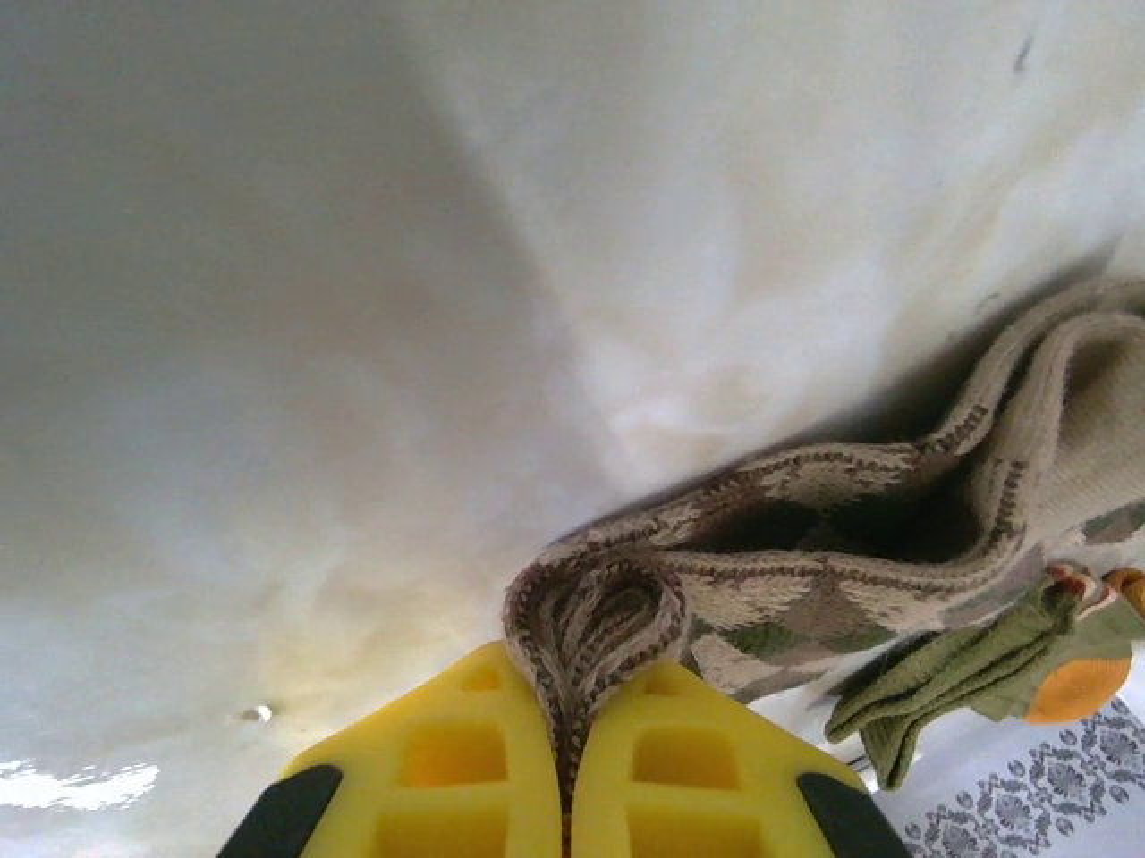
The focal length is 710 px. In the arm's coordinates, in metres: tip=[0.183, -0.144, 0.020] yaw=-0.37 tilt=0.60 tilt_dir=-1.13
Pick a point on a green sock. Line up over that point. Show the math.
Green sock: at (949, 671)
Where the gripper would land: (533, 624)
Error right in the image ~ 0.128 m
Error up in the image ~ -0.115 m
Image right, in the arm's axes = (cos(yaw), sin(yaw)) = (cos(-0.37), sin(-0.37)) = (0.932, -0.362)
Image up, in the arm's axes = (-sin(yaw), cos(yaw)) = (0.362, 0.932)
Move = error right * image right + error up * image up = 0.128 * (0.932, -0.362) + (-0.115) * (0.362, 0.932) = (0.078, -0.154) m
Target = tip + move = (0.183, -0.144) + (0.078, -0.154) = (0.261, -0.298) m
Distance to move = sqrt(0.078**2 + (-0.154)**2) = 0.173 m
Lined up before the move (within 0.02 m)? 0.173 >= 0.02, so no
